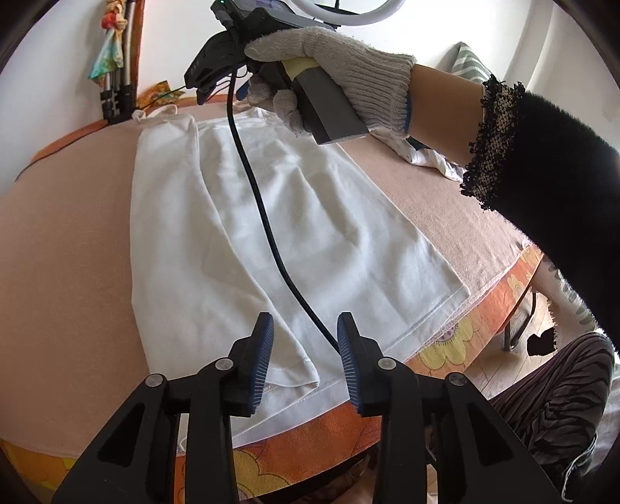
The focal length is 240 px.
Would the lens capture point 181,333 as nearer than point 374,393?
No

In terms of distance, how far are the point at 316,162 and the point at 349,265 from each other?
0.151m

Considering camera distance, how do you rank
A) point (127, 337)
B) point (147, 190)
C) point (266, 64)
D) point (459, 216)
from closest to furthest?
1. point (127, 337)
2. point (266, 64)
3. point (147, 190)
4. point (459, 216)

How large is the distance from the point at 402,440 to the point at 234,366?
0.061 metres

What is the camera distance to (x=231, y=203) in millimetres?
209

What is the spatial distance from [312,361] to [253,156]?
0.239 m

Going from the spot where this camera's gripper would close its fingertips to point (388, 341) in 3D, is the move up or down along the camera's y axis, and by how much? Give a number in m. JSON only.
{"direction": "down", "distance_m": 0.029}

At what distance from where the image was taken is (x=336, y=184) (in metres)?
0.257

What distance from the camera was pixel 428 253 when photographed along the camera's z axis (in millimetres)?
233

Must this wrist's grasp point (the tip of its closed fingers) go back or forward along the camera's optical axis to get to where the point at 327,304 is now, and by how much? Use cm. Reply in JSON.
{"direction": "forward", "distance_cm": 4.3}

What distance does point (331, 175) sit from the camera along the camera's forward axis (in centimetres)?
26.5

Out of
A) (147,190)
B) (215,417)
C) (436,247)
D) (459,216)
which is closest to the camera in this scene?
(215,417)

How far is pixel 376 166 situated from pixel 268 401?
0.338m

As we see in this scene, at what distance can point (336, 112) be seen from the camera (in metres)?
0.142

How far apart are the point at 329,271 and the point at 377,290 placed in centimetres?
4.4

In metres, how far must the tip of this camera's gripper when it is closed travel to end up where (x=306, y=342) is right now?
0.032

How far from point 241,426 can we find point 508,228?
0.563 metres

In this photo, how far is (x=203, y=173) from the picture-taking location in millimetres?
233

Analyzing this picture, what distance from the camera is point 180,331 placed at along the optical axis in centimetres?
13.6

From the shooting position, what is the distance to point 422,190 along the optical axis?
329 mm

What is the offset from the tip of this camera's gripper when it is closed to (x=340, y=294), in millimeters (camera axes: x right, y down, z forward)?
(27, -6, 50)

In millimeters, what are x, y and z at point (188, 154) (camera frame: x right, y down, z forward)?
(-145, -127, 250)

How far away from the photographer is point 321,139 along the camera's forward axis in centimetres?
15.6

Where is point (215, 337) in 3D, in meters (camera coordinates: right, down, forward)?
(-0.058, 0.052, 0.140)

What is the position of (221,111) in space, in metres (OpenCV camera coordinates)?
(-0.156, -0.273, 0.365)
